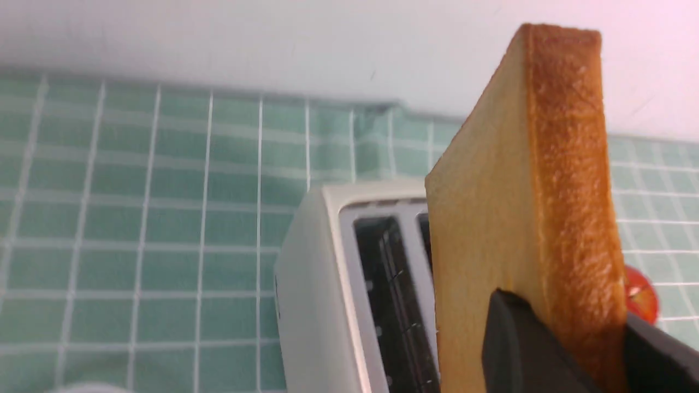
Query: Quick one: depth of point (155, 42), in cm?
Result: 46.7 cm
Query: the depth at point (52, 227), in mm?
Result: 416 mm
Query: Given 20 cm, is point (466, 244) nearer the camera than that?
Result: yes
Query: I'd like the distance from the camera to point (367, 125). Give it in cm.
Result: 59.1 cm
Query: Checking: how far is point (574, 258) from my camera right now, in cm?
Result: 9.7 cm
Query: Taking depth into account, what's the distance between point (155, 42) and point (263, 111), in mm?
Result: 128 mm
